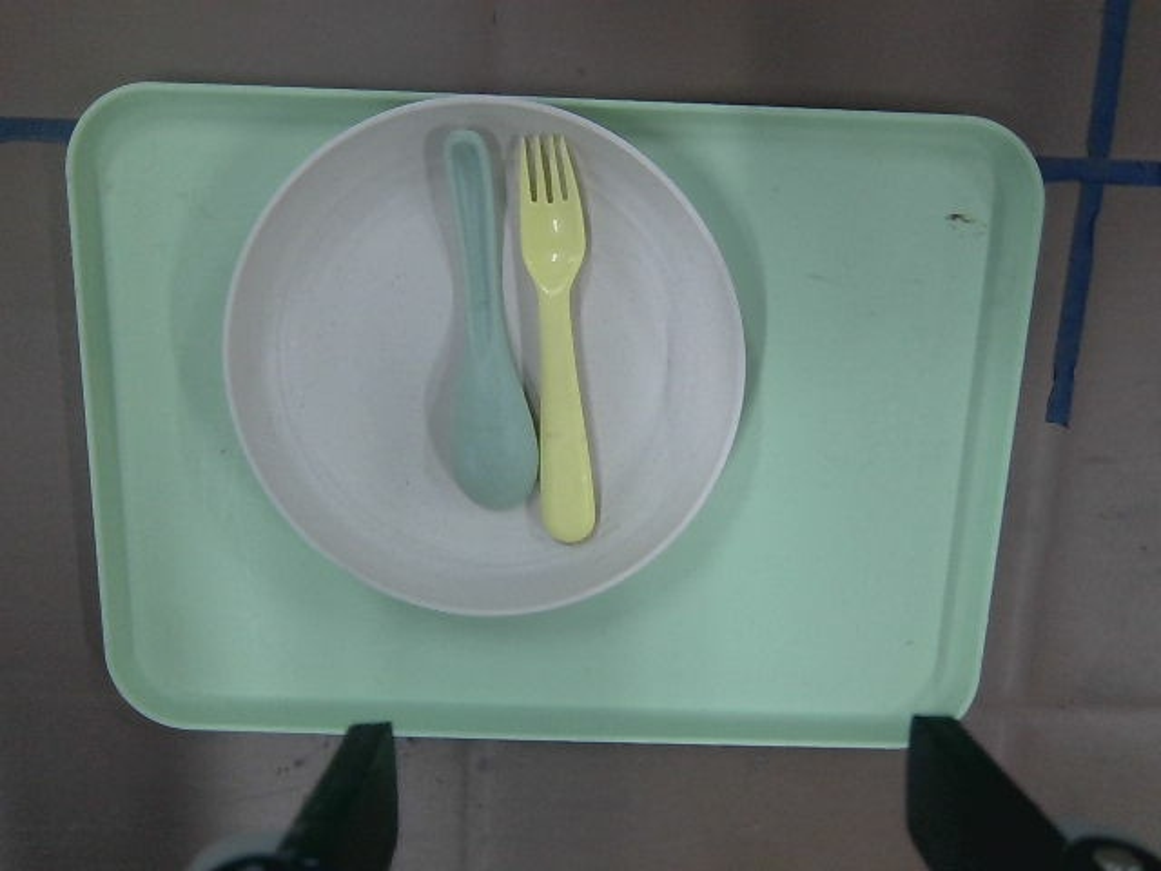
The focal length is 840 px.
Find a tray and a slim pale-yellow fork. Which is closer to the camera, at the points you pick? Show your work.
Tray: pixel (811, 612), depth ≈ 36.8 cm
Slim pale-yellow fork: pixel (554, 244), depth ≈ 32.4 cm
Comparison: 32.4 < 36.8
Closer to the camera: slim pale-yellow fork
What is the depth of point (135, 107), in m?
0.318
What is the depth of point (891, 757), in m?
0.383
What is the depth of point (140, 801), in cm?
38.2
